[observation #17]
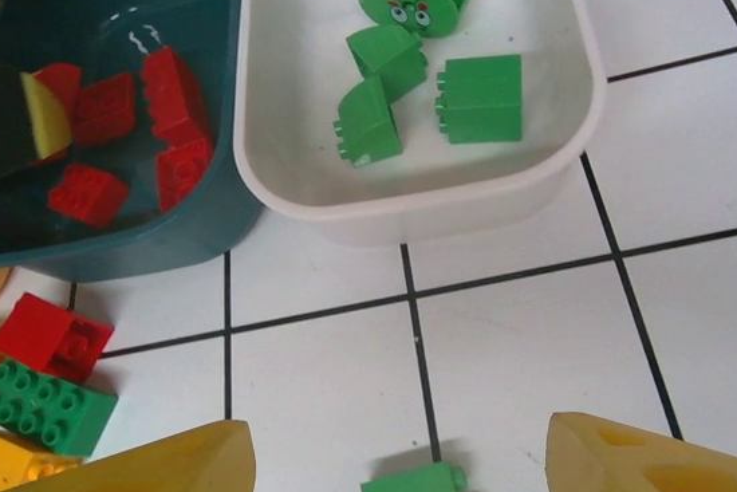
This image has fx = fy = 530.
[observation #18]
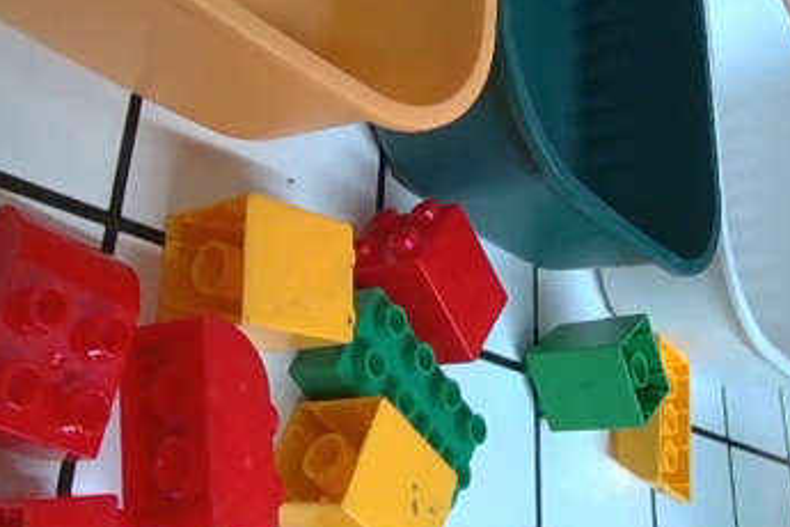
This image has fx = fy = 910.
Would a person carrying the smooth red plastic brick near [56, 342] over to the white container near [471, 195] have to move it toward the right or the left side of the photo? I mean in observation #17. right
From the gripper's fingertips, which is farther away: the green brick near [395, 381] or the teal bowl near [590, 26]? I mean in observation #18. the teal bowl
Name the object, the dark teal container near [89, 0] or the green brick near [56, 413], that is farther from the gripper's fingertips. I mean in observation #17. the dark teal container
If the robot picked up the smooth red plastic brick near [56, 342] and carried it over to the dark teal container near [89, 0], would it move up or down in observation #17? up
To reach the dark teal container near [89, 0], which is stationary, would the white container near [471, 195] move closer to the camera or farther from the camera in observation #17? farther
